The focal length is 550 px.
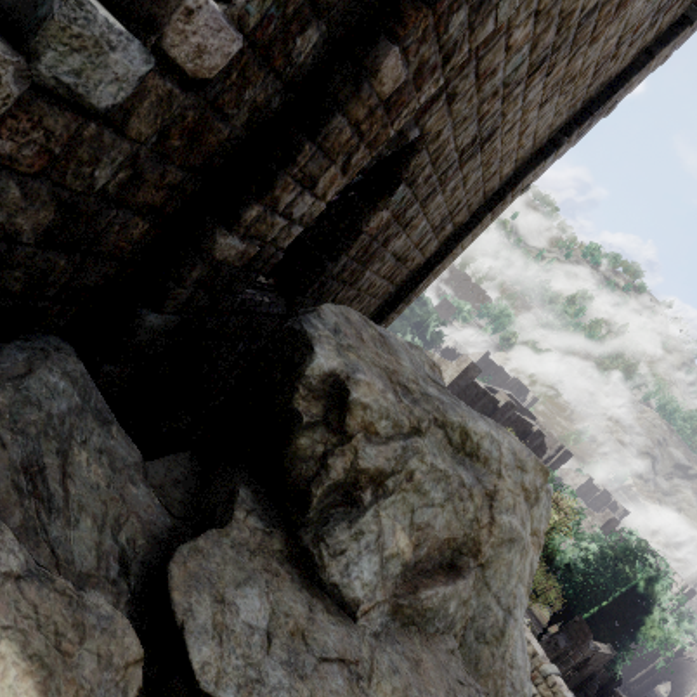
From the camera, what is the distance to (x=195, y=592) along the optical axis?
379cm

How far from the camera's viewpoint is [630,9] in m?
9.37

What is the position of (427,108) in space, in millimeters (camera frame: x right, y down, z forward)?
(932, -2887, 6595)

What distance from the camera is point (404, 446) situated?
5.95 metres

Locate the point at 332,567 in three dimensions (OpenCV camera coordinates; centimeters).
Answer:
(-16, 193, 499)

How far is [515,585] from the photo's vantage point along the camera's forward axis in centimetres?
832

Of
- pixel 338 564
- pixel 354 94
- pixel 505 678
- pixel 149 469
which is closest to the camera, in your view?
pixel 354 94

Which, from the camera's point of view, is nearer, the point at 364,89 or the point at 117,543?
the point at 117,543

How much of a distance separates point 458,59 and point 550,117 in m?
7.08

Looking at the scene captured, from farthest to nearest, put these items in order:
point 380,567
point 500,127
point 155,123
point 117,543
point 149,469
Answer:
point 500,127, point 380,567, point 149,469, point 117,543, point 155,123

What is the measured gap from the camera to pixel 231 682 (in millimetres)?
3577

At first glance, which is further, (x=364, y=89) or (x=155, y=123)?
(x=364, y=89)

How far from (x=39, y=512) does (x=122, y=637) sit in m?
1.09

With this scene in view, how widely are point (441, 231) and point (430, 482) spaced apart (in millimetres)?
7401

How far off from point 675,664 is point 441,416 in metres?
78.7

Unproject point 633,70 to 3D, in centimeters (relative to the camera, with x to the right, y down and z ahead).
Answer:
(632, -621, 1242)

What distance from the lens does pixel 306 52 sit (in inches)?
158

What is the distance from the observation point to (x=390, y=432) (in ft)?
18.8

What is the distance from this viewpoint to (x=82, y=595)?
7.86 feet

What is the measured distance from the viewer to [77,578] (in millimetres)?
3174

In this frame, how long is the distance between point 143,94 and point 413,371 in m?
4.43

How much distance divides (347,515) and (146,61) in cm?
402

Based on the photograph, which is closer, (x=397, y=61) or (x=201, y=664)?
(x=201, y=664)
